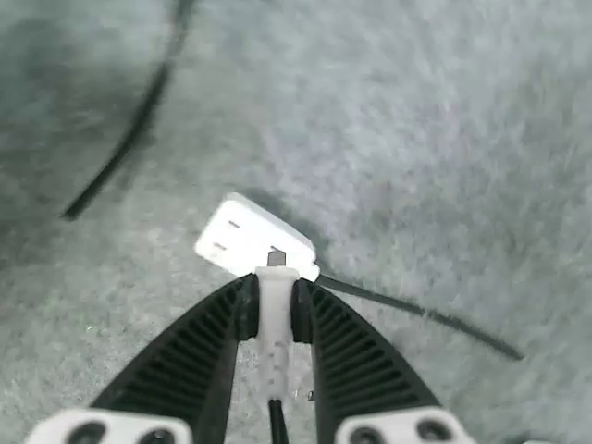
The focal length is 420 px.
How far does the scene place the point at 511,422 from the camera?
24.6 centimetres

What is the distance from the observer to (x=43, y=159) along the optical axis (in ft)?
0.619

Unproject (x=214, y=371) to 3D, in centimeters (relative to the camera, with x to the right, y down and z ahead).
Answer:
(-2.0, 3.3, 9.3)

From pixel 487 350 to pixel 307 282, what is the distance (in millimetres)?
154

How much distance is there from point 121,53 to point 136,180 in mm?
55

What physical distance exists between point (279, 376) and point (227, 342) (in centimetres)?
2.5

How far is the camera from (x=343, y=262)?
21.1 cm

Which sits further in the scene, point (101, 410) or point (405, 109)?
point (405, 109)

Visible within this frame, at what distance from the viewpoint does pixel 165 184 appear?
0.639 ft

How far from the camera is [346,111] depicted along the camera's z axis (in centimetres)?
19.2

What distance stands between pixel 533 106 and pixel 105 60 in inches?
7.74

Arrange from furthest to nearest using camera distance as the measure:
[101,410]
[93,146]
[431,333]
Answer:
1. [431,333]
2. [93,146]
3. [101,410]

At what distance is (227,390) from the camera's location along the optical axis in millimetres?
100

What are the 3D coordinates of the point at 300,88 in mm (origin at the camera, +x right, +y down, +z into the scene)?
(-2, -61, 188)

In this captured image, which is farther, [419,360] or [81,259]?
[419,360]

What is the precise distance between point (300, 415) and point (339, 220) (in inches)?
4.54

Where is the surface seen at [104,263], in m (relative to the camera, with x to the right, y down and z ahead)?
(-0.097, 0.020, 0.203)

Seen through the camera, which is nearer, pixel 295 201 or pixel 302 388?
pixel 295 201

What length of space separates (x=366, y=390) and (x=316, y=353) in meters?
0.017

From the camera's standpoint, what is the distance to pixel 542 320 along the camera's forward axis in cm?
23.0

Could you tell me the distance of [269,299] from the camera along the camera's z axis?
0.408 feet

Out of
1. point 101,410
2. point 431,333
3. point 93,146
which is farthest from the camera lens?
point 431,333

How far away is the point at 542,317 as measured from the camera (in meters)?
0.229
